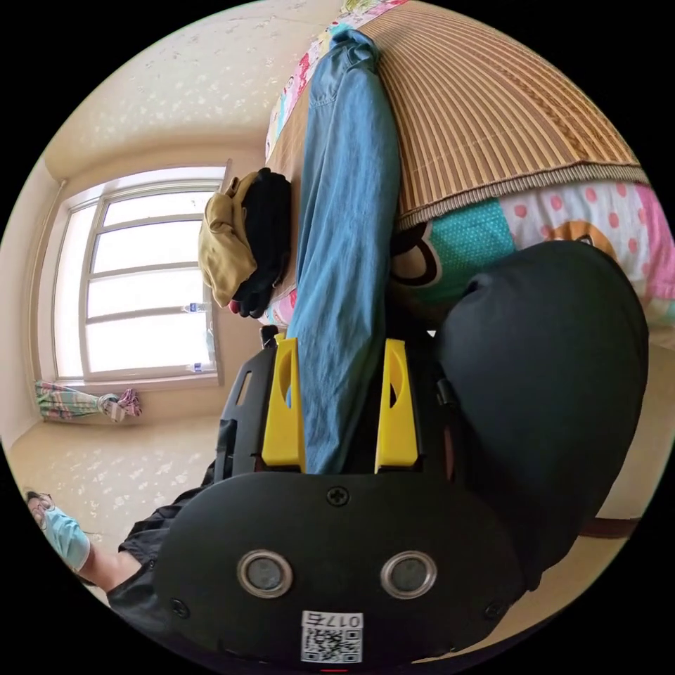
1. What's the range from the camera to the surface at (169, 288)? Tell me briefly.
Depth: 45.9 inches.
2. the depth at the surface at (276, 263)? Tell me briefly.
It's about 17.3 inches away.
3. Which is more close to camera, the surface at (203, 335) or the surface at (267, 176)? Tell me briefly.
The surface at (267, 176) is closest.
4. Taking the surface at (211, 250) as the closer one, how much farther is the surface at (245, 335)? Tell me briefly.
by 37.8 inches
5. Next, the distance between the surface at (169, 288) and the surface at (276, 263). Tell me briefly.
Straight line: 54.8 inches.
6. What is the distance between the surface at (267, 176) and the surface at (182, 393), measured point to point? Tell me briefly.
56.9 inches
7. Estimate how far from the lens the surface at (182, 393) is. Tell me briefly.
I'd estimate 45.0 inches.
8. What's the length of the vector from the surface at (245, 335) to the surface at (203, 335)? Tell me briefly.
Approximately 14.2 inches.
